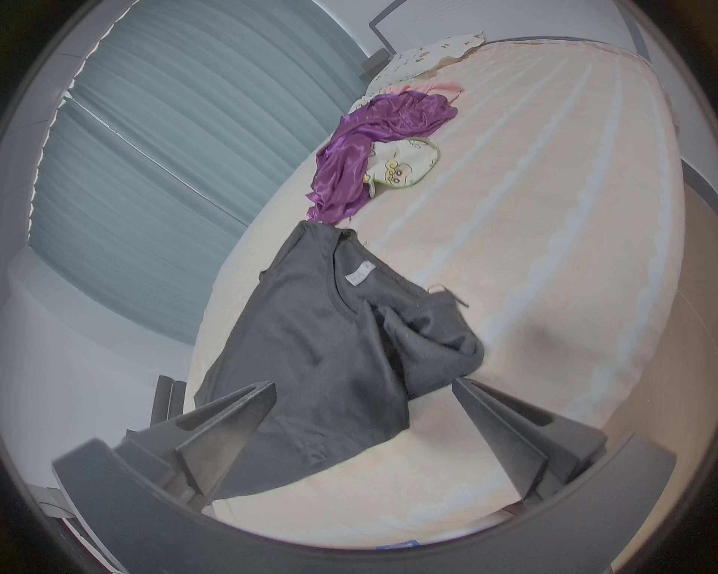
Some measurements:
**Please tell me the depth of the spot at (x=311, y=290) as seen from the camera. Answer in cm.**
Approximately 26 cm

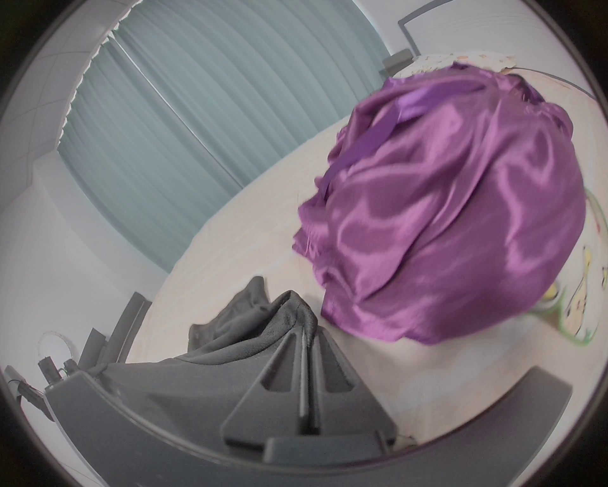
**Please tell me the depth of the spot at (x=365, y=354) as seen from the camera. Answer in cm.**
Approximately 8 cm

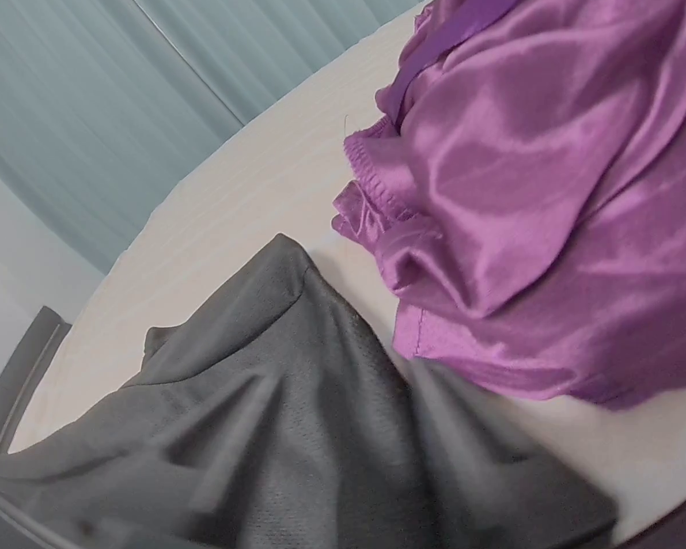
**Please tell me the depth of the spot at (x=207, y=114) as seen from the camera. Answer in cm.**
Approximately 123 cm

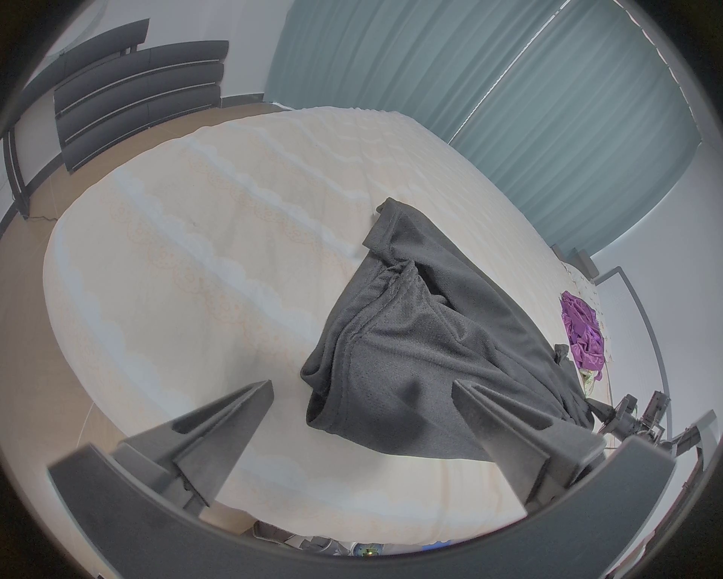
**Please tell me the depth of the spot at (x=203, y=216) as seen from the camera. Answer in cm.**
Approximately 11 cm

